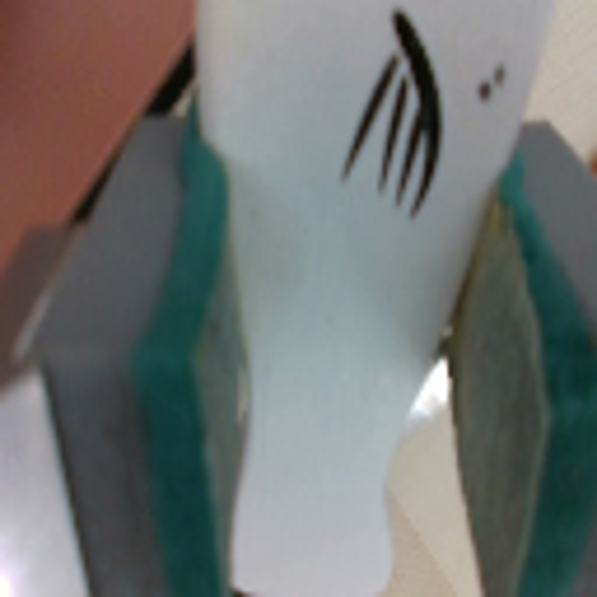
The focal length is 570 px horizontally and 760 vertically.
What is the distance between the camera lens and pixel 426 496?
0.982ft

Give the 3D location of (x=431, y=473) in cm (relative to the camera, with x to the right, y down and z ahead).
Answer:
(7.0, 6.6, 29.7)

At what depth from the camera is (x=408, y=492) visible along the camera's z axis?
299mm

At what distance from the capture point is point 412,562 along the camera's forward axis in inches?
12.20

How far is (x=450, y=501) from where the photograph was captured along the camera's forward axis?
0.988 feet

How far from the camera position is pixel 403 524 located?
304 millimetres

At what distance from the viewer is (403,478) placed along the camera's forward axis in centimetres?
29.7

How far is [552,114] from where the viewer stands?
253 mm

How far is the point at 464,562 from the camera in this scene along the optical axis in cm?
31.2

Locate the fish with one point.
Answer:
[352, 258]
